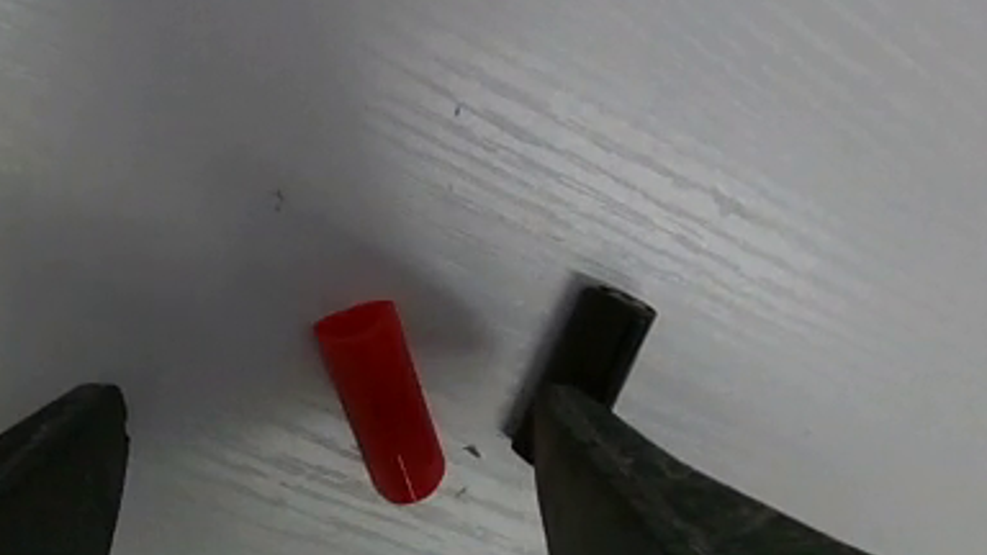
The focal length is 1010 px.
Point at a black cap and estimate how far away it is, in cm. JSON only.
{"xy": [592, 343], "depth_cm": 15.6}
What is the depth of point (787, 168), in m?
0.16
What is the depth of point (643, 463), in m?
0.11
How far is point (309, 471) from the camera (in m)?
0.16
